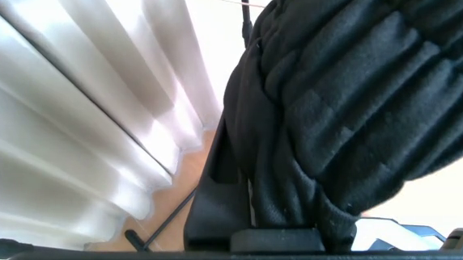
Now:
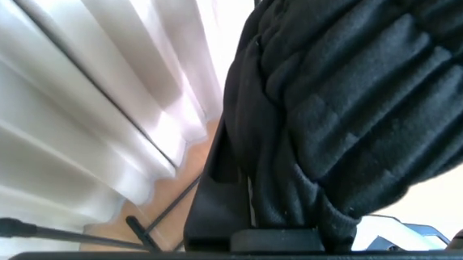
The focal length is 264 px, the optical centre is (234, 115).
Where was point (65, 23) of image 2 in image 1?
[59, 43]
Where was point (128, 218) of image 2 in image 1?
[127, 232]
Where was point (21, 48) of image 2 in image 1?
[16, 69]
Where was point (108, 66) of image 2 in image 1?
[103, 82]
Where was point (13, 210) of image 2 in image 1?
[10, 230]
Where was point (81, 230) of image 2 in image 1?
[81, 248]
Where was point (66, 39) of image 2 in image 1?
[60, 57]
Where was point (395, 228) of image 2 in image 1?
[394, 229]
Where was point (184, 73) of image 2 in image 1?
[180, 83]
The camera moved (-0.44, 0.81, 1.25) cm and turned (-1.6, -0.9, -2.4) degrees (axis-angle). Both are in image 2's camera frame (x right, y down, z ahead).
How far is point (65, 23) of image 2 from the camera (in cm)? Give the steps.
In image 1: (59, 43)
Lens distortion: small
Corrected for the turn = (59, 43) rotated by (1.6, 0.9, 2.4) degrees = (67, 29)
Disparity in y = 29 − 23 = 6 px, too small to triangulate
Estimated depth ≈ 63.1 cm
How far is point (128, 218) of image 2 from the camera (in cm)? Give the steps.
In image 1: (127, 232)
Lens distortion: small
Corrected for the turn = (127, 232) rotated by (1.6, 0.9, 2.4) degrees = (128, 218)
Disparity in x = 128 − 128 = 0 px, too small to triangulate
Estimated depth ≈ 131.3 cm
